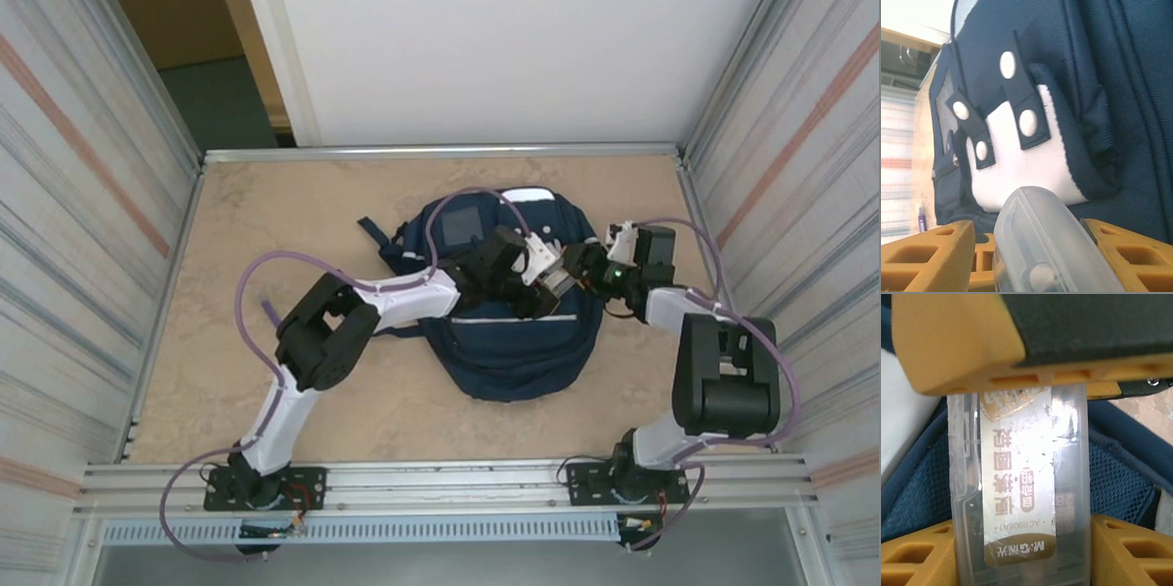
The camera sees the spot at pixel 954,529 at a depth of 7.0 centimeters.
The direct distance between the spot at pixel 963,556 and the spot at pixel 1138,490 works out to 8.1 centimeters.
The distance separating the spot at pixel 902,341 and the spot at pixel 962,473 is roughly 3.7 centimeters.
From the spot at pixel 1009,532 to the spot at pixel 954,529 it is 1.6 centimeters.
